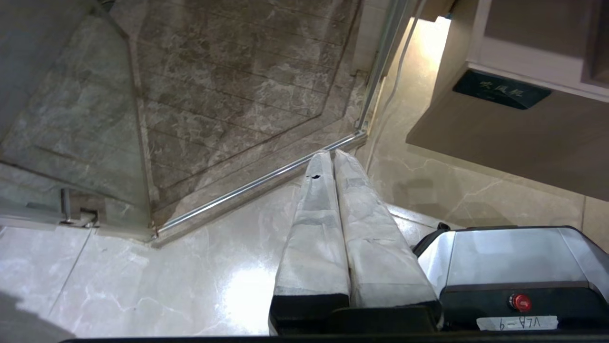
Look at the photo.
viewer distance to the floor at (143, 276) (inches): 27.1
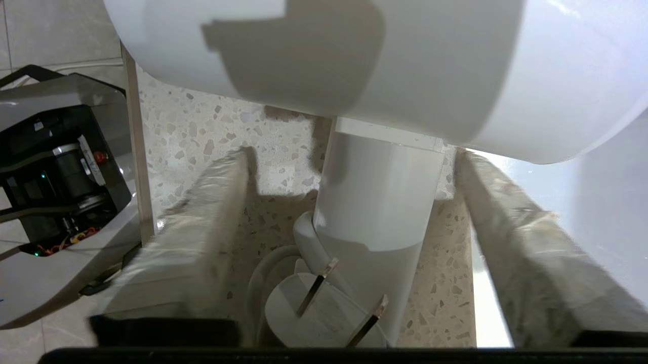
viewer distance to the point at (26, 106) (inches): 30.3
